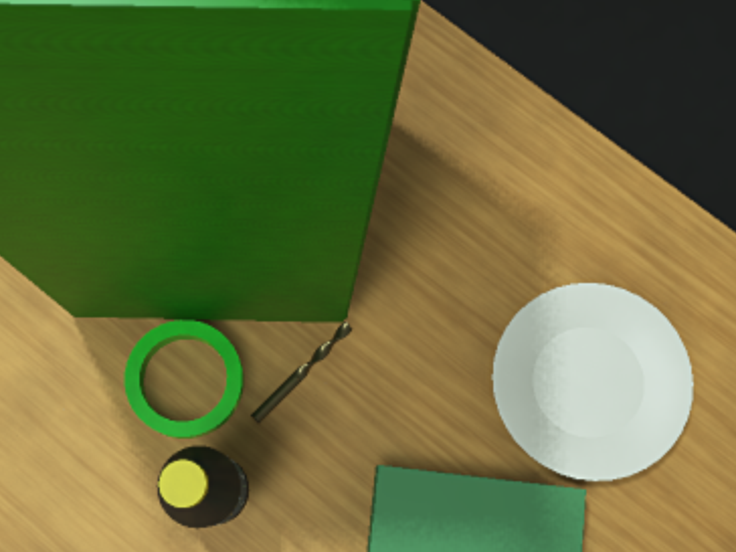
Q: please estimate depth for the bottle located at (195, 486)
(Unit: meters) Answer in JSON.
A: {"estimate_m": 0.604}
Q: Estimate the true distance between the bottle located at (195, 486) and the plate located at (593, 381). (Unit: meters) Answer in JSON.
A: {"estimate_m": 0.407}
Q: Of pixel (25, 122) and the plate located at (593, 381), which lies nearer to the camera? Answer in JSON.
A: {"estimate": "pixel (25, 122)"}
Q: Estimate the distance between the camera and pixel (520, 401). (Unit: meters) Answer in JSON.
A: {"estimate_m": 0.853}
